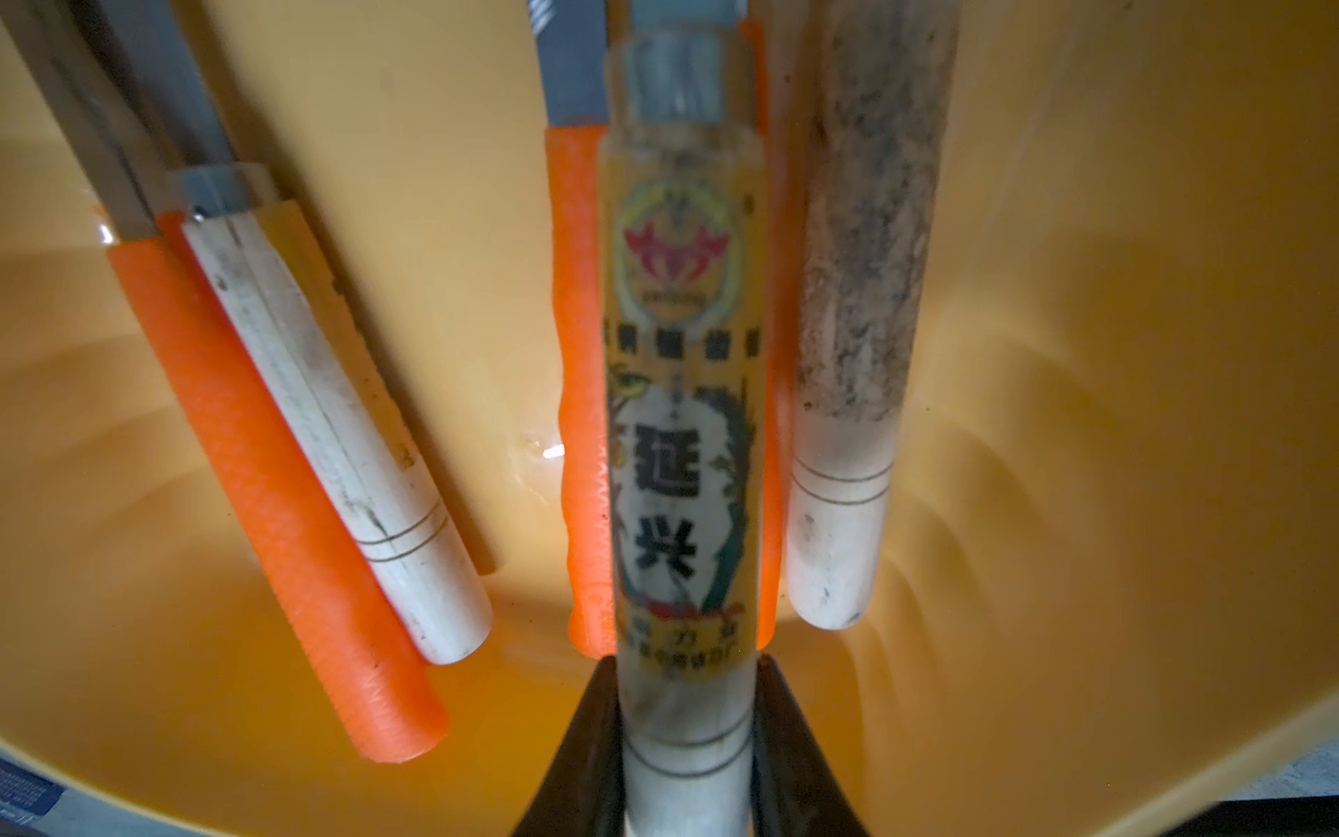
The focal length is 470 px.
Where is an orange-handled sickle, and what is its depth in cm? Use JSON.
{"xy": [369, 669], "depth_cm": 13.3}
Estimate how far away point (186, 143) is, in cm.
9.4
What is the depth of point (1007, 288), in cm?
9.5
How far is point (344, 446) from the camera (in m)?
0.114
